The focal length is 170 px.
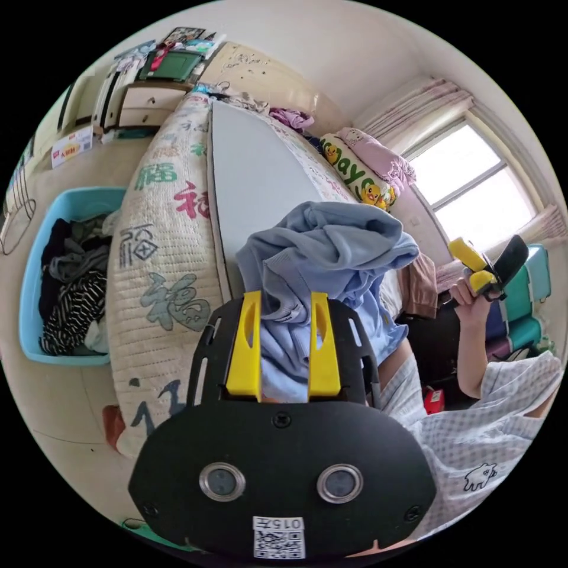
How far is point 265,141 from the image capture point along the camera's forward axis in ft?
1.73

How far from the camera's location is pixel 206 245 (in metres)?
0.21

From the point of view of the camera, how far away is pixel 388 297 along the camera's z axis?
57.7 centimetres

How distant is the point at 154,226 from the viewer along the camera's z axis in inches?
6.89

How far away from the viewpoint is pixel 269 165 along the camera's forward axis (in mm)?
426

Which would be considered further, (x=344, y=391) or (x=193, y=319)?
(x=193, y=319)

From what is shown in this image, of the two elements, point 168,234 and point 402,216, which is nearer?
point 168,234

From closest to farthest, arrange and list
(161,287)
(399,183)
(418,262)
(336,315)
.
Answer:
(336,315)
(161,287)
(418,262)
(399,183)

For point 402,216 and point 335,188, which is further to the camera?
point 402,216

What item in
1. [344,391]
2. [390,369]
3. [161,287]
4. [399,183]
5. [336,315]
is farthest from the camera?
[399,183]

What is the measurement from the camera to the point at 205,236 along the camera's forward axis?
21.8 centimetres

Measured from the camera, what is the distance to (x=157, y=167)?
0.21 metres

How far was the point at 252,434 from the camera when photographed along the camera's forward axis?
4.0 centimetres

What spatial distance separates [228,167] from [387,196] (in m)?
1.28

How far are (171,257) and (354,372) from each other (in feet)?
0.72

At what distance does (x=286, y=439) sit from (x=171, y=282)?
0.624ft

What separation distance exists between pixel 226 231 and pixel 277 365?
19.8cm

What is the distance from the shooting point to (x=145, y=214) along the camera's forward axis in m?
0.17

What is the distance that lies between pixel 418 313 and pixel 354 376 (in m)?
0.90

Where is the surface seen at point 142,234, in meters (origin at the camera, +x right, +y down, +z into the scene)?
(-0.189, -0.073, 0.163)

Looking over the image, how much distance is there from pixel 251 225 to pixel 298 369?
23.5cm

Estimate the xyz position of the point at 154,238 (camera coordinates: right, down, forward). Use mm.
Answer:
(-171, -67, 171)

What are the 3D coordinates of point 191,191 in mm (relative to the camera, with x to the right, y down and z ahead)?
(-165, -173, 236)
